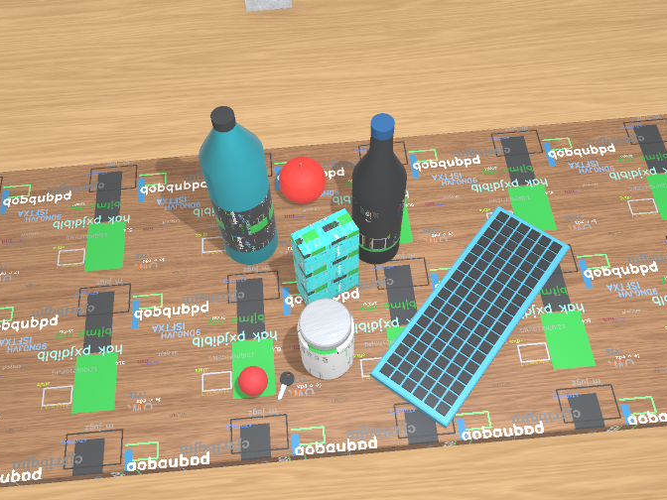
How far away from the viewer does the bottle at (379, 194) sit? Use inches. ~39.0 inches
Which is the more distant of the spot at (421, 454) and the jar at (327, 338)? The spot at (421, 454)
which one is more distant the spot at (404, 109) or the spot at (426, 430) The spot at (404, 109)
dist the jar at (327, 338) to the spot at (370, 251)? Use inches. ~8.2 inches
Let me know the depth of the ball at (252, 380). Use inches. ~40.2 inches
What is the distance between the spot at (435, 384) and the spot at (404, 109), measured point to point? Use inches. ~57.8 inches
Please estimate how far the ball at (252, 380) lies from the bottle at (379, 194). Use inches. ~12.3 inches
